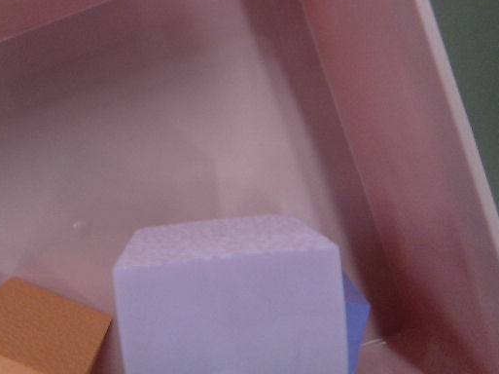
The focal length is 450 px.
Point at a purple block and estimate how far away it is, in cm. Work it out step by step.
Pixel: (231, 295)
Edges: (116, 294), (342, 294)
Span in the image = 342 − 116 = 226 px
Physical span ≈ 6.0 cm
Distance = focal length × physical span ÷ span in the image = 450 × 6.0 ÷ 226 = 11.9 cm
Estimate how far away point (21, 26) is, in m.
0.234
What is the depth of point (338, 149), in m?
0.240
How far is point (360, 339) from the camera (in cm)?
18.1
